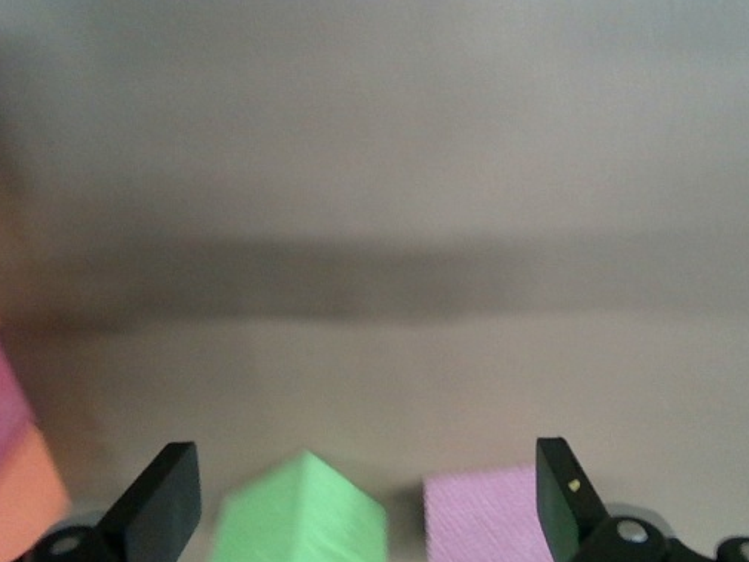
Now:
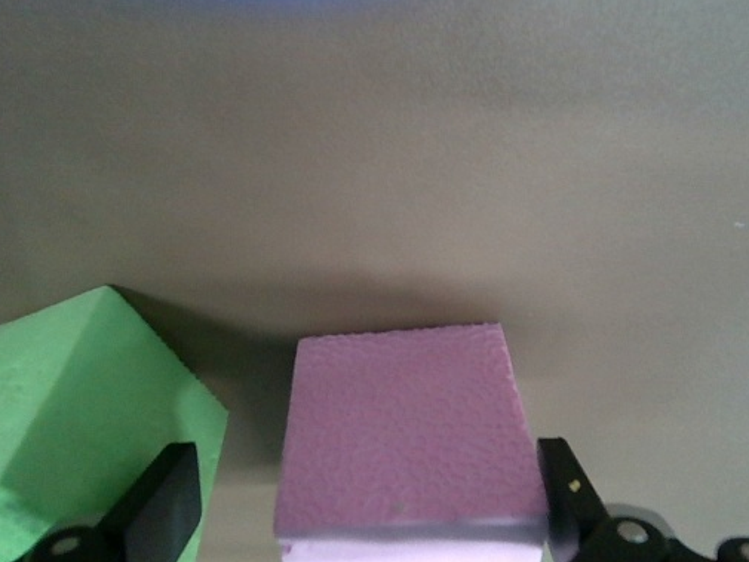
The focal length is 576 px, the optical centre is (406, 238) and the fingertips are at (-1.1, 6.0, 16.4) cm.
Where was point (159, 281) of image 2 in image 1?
[333, 443]
